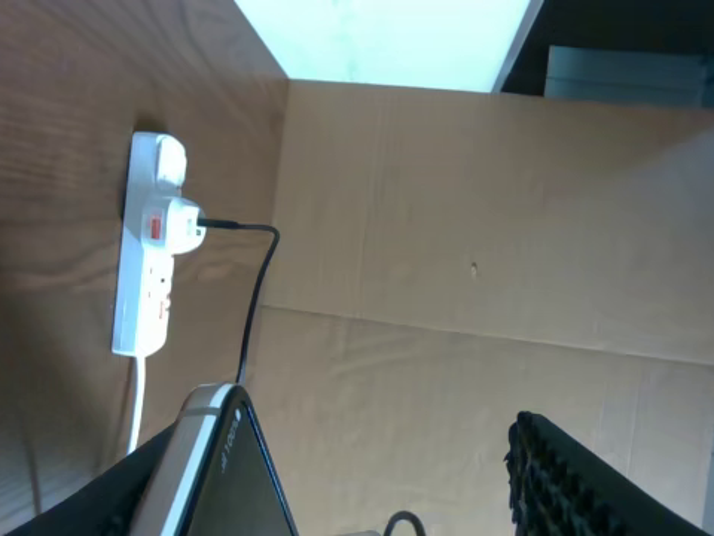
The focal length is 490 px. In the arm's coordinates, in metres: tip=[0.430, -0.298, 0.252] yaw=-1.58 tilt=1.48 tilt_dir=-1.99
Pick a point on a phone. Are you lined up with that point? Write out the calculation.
Phone: pixel (213, 493)
Where the gripper would land if it went straight down: (261, 427)
Gap right in the picture: about -0.016 m
Gap up in the picture: about 0.014 m, after correcting for the viewing angle (in raw pixels, the point is below the landing spot)
Picture right, in the arm's axes = (cos(yaw), sin(yaw)) = (cos(-1.58), sin(-1.58)) = (-0.009, -1.000)
Picture up, in the arm's axes = (-sin(yaw), cos(yaw)) = (1.000, -0.009)
Move = gap right * picture right + gap up * picture up = -0.016 * (-0.009, -1.000) + 0.014 * (1.000, -0.009) = (0.014, 0.016) m
New position = tip + move = (0.430, -0.298) + (0.014, 0.016) = (0.444, -0.282) m
Length of the move = sqrt(0.014^2 + 0.016^2) = 0.021 m
Lined up (within 0.02 m)? 0.021 >= 0.02, so no
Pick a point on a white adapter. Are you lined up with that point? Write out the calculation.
White adapter: pixel (164, 233)
Where the gripper would land if it went straight down: (261, 427)
Gap right in the picture: about 0.235 m, after correcting for the viewing angle (in raw pixels, the point is left of the landing spot)
Gap up in the picture: about -0.204 m, after correcting for the viewing angle (in raw pixels, the point is above the landing spot)
Picture right, in the arm's axes = (cos(yaw), sin(yaw)) = (cos(-1.58), sin(-1.58)) = (-0.009, -1.000)
Picture up, in the arm's axes = (-sin(yaw), cos(yaw)) = (1.000, -0.009)
Move = gap right * picture right + gap up * picture up = 0.235 * (-0.009, -1.000) + (-0.204) * (1.000, -0.009) = (-0.206, -0.233) m
New position = tip + move = (0.430, -0.298) + (-0.206, -0.233) = (0.224, -0.531) m
Length of the move = sqrt((-0.206)^2 + (-0.233)^2) = 0.311 m
Lined up (within 0.02 m)? 0.311 >= 0.02, so no
